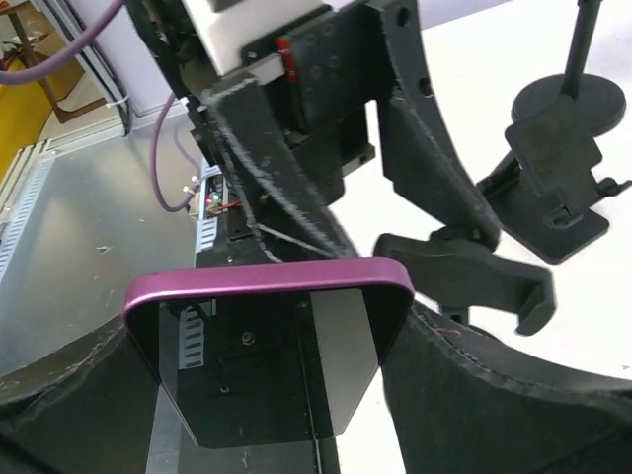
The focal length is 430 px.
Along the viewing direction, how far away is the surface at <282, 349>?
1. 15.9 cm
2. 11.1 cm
2
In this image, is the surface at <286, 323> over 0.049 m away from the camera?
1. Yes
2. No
1
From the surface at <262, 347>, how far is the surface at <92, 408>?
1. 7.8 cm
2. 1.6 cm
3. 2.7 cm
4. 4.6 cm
4
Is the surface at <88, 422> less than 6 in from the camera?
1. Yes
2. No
1
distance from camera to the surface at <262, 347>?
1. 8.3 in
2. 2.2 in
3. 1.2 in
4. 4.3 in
4
